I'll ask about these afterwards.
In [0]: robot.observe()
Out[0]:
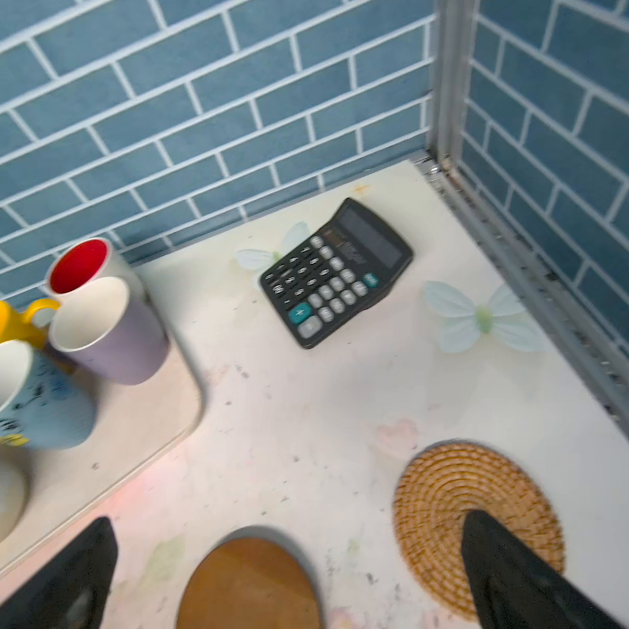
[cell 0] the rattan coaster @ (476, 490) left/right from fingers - Right 14.6 cm
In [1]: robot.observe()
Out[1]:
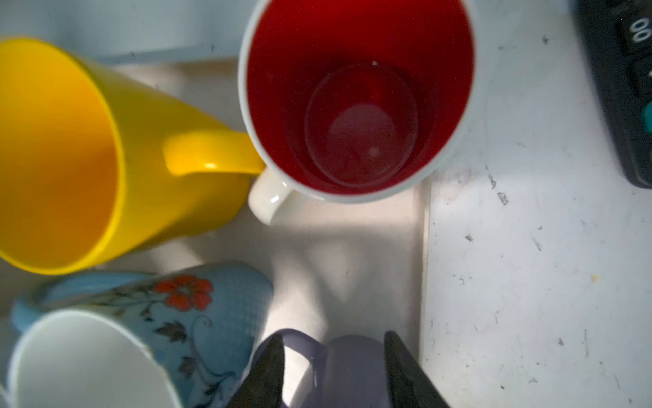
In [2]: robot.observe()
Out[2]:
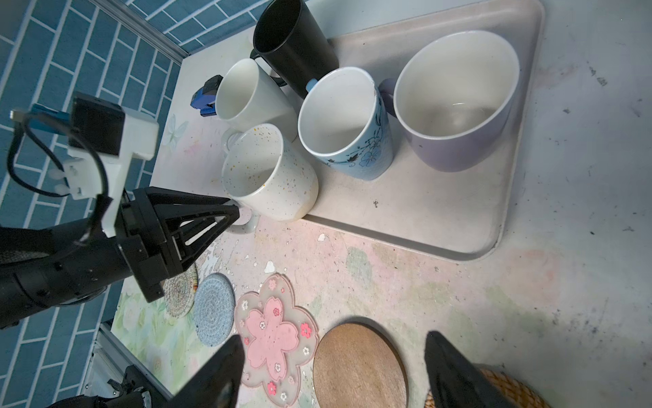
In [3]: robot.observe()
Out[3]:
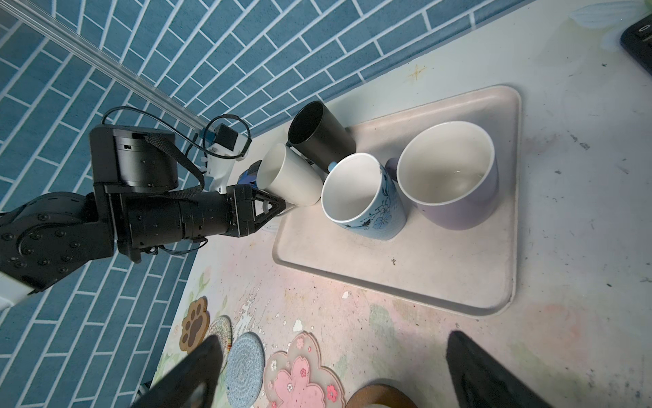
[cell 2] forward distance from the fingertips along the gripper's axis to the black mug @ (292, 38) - 27.7 cm
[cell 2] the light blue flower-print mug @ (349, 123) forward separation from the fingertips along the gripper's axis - 22.6 cm
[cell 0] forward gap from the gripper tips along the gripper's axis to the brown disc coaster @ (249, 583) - 9.7 cm
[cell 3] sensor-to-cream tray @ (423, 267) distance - 28.3 cm
